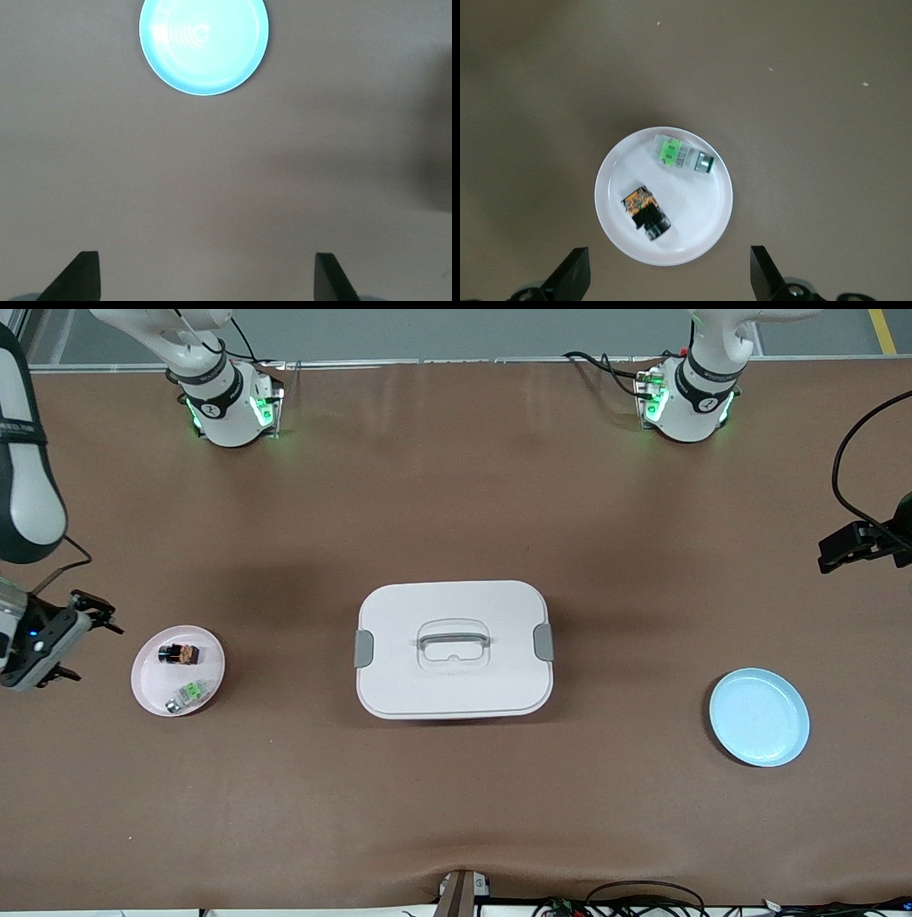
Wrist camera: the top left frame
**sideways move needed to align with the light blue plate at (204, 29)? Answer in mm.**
left 27 mm

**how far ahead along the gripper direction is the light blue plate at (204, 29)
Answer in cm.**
around 38.6 cm

